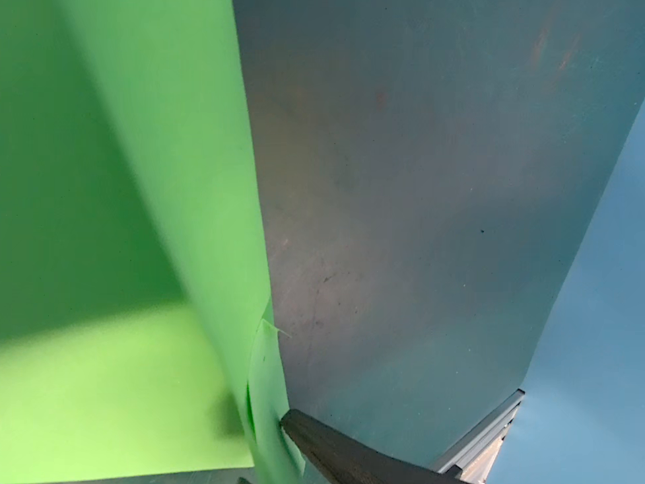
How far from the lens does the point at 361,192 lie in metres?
0.177

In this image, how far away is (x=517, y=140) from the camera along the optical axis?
0.278 meters

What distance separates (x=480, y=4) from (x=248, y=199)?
0.131 m

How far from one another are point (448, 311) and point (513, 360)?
0.275m

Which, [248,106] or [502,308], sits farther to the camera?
[502,308]

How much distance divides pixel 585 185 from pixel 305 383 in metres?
0.383

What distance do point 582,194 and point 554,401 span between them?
283mm

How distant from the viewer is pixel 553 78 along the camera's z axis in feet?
0.934

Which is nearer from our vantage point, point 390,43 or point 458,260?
point 390,43

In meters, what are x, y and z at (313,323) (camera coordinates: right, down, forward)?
(-0.005, 0.033, 0.185)

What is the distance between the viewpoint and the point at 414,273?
24.1 centimetres

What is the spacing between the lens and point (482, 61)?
0.692 feet

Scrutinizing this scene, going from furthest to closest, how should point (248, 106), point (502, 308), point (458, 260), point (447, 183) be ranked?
point (502, 308)
point (458, 260)
point (447, 183)
point (248, 106)

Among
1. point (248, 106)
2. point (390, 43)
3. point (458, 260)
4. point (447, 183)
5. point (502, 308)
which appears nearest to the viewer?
point (248, 106)

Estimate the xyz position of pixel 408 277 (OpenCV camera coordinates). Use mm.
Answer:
(44, 19, 238)

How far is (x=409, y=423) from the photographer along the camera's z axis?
332 millimetres

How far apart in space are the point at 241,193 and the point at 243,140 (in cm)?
1.4

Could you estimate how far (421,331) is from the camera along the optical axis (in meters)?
0.280

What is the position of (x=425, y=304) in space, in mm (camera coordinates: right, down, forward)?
(60, 36, 270)

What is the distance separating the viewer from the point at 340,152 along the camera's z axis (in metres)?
0.159

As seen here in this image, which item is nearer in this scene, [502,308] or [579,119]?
[579,119]

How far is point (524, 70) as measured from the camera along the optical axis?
9.76 inches

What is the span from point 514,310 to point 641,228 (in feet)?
0.645
